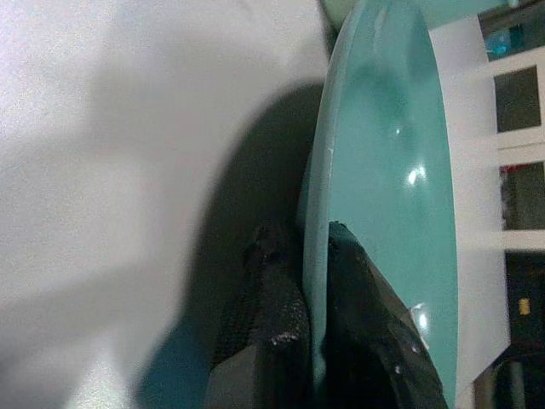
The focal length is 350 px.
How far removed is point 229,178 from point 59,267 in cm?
5.4

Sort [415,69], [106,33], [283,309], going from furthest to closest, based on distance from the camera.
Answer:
1. [415,69]
2. [106,33]
3. [283,309]

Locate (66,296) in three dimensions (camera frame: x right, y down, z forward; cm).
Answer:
(-4.4, 2.0, 7.3)

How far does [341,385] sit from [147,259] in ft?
0.164

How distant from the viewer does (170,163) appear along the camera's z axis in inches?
3.76

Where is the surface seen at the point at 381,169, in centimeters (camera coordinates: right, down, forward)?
(5.5, -1.8, 18.0)

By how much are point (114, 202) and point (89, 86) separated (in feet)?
0.093

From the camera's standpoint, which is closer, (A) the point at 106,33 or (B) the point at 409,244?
(A) the point at 106,33

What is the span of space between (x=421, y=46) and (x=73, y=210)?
0.607 feet

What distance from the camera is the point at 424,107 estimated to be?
0.199 m

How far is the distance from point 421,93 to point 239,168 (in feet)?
0.432

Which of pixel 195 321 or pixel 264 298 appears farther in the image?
pixel 195 321

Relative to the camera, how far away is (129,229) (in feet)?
0.268

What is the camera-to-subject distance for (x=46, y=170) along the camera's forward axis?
0.242 feet

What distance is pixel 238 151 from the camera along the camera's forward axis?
0.378 ft

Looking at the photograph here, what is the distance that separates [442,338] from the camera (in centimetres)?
20.9

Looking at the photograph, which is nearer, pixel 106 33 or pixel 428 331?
pixel 106 33

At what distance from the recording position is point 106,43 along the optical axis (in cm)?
8.6

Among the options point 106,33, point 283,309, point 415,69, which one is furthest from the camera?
point 415,69

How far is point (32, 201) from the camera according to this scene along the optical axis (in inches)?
2.61

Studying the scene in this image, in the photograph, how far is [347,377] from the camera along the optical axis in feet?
0.201

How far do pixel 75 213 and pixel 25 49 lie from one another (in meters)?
0.034

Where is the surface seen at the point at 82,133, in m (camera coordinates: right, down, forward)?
(-0.044, -0.016, 0.080)
